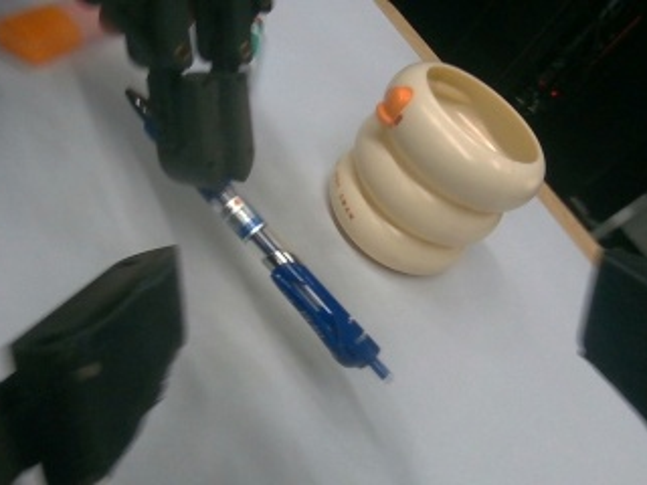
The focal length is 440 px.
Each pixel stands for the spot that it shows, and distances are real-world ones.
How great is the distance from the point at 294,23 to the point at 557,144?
1.811m

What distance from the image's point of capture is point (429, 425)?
221 mm

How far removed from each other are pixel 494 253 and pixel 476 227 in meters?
0.113

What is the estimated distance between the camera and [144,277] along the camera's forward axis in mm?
76

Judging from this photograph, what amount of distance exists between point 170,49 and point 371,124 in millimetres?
140

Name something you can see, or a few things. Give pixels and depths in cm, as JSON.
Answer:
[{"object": "pen", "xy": [314, 294], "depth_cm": 16.2}, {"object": "cream ringed holder", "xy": [435, 166], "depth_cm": 21.5}, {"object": "small orange eraser", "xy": [35, 31], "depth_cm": 24.0}]

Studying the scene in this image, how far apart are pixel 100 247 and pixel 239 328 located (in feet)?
0.237

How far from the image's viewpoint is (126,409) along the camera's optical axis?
0.070m

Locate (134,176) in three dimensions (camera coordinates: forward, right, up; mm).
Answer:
(231, -98, 34)

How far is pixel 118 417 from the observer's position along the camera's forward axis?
0.068 metres

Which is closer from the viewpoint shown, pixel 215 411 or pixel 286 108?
pixel 215 411

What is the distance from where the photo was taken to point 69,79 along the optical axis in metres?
0.250

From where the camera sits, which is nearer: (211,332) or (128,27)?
(128,27)

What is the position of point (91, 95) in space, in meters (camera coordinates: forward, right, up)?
(0.250, -0.130, 0.083)

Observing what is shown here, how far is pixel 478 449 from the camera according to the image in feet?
0.740

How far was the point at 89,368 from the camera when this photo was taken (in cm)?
6.1

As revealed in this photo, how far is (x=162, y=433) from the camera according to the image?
167 millimetres

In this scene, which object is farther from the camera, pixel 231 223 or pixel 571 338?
pixel 571 338
